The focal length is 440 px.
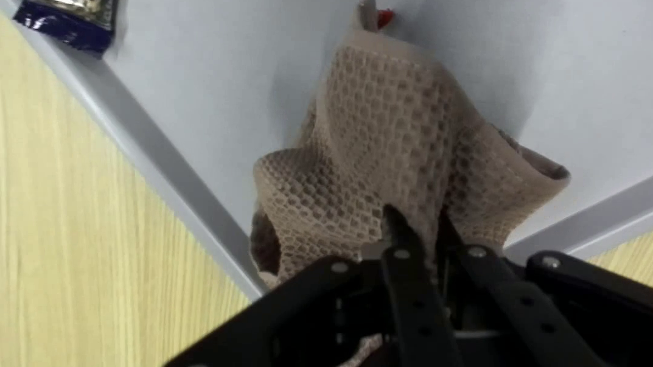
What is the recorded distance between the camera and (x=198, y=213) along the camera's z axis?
269 mm

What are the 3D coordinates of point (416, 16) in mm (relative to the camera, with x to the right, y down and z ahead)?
(46, -85, 225)

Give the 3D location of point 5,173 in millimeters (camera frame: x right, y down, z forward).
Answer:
(-210, -7, 294)

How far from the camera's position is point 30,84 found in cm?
26.9

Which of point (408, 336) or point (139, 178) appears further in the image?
point (139, 178)

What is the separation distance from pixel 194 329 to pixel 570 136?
0.904ft

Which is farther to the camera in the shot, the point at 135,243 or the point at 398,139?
the point at 135,243

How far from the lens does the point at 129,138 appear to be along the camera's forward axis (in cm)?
25.5

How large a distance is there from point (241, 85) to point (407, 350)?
0.20 meters

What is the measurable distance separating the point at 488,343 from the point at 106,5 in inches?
9.57

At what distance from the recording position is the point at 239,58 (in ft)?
0.80

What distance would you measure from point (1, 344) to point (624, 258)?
0.45m

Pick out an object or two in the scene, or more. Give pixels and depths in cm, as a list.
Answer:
- brown cloth [386, 118]: 15.1 cm

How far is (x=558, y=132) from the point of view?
23.7 centimetres

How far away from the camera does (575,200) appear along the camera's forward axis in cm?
24.9

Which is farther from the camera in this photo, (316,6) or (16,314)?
(16,314)

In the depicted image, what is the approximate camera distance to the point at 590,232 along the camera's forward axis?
0.24 metres

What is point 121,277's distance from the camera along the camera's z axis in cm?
31.3
